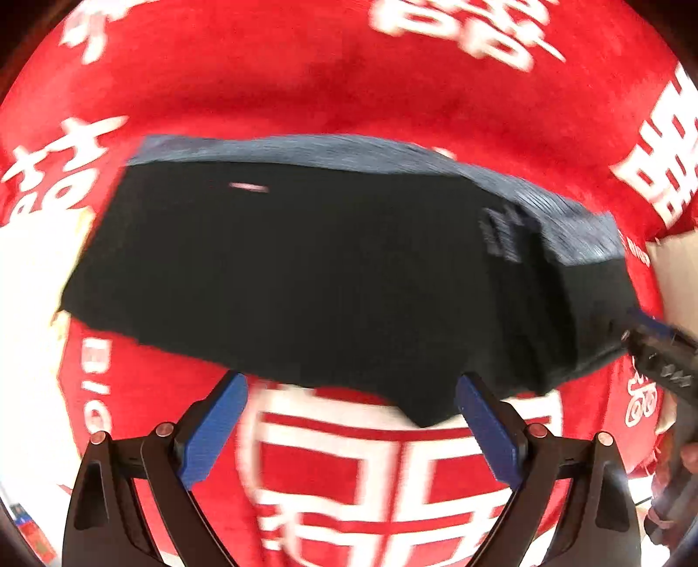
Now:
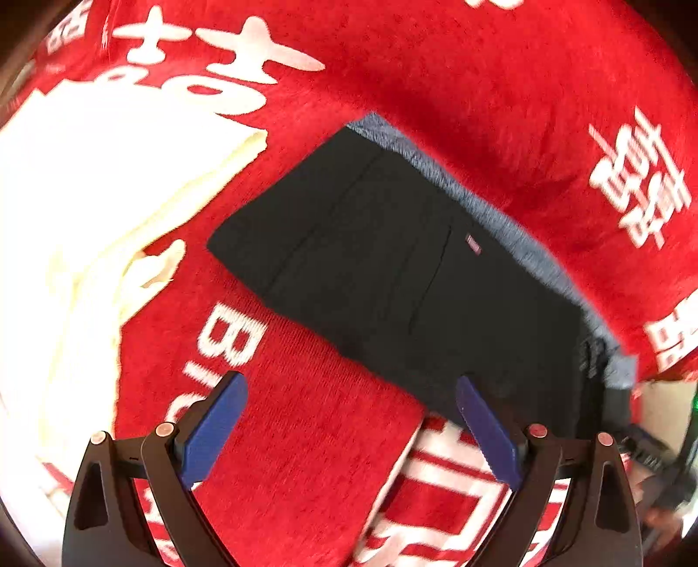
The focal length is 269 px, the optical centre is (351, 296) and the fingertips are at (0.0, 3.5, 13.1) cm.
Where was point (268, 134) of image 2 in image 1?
[96, 202]
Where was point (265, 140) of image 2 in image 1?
[92, 210]
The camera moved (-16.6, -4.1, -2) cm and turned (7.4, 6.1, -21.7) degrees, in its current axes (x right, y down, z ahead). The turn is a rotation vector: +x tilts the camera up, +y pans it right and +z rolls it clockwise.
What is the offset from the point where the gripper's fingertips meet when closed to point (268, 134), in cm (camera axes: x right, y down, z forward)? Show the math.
In image 1: (96, 202)
Lens distortion: too large to triangulate
Depth by eye ~ 17.8 cm
Right of the camera ~ -6.6 cm
Down from the camera ~ -12.8 cm
Offset = (right, down, depth) - fingertips = (-6.6, -12.8, 17.8) - (0.0, 3.5, 13.1) = (-6.6, -16.3, 4.7) cm
Between the fingers? no
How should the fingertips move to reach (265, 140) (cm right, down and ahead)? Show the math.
In image 1: (92, 210)
Lens distortion: too large to triangulate
Depth by eye ~ 16.7 cm
Right of the camera ~ -6.4 cm
Down from the camera ~ -11.5 cm
Offset = (right, down, depth) - fingertips = (-6.4, -11.5, 16.7) - (0.0, 3.5, 13.1) = (-6.4, -15.0, 3.6) cm
Between the fingers? no
